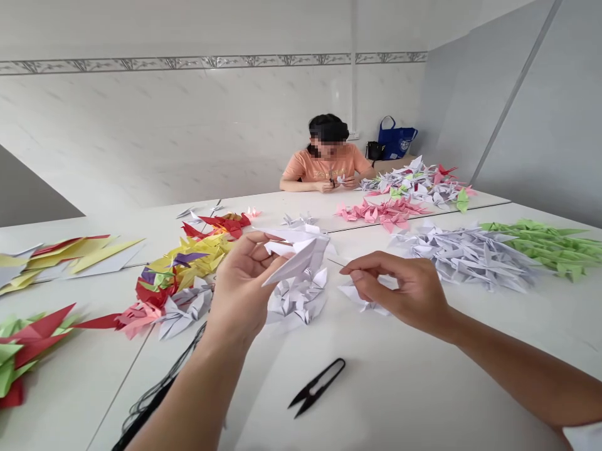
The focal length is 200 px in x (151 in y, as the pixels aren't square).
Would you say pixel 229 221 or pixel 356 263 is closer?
pixel 356 263

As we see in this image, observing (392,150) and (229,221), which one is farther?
(392,150)

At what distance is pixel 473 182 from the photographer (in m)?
1.457

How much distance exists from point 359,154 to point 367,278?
124.1cm

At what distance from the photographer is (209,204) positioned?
109.4 cm

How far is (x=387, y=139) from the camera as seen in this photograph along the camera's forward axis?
6.321 ft

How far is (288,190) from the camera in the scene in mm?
1187

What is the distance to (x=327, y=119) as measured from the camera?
956 millimetres

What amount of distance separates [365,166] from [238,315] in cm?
128.0

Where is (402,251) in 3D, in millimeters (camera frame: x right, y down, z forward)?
(280, 96, 520)

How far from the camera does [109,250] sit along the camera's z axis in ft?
2.572

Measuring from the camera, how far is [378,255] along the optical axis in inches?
7.08

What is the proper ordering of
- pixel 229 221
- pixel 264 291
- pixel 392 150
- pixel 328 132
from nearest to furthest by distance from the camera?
pixel 264 291
pixel 229 221
pixel 328 132
pixel 392 150

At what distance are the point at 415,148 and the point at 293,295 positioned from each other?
250.8cm

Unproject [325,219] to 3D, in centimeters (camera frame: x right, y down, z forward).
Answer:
(9.4, -2.9, 74.2)

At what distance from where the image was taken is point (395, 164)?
200.1cm

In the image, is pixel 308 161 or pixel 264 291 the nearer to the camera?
pixel 264 291

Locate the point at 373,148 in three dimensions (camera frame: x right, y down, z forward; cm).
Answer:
(75.6, -105.8, 199.1)

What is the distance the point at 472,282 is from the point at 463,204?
48.3cm

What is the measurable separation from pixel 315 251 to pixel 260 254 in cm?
7.0

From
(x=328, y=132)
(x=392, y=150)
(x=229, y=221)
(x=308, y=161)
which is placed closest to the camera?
(x=229, y=221)

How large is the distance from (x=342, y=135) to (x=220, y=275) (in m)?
1.045

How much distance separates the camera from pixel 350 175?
4.112 feet
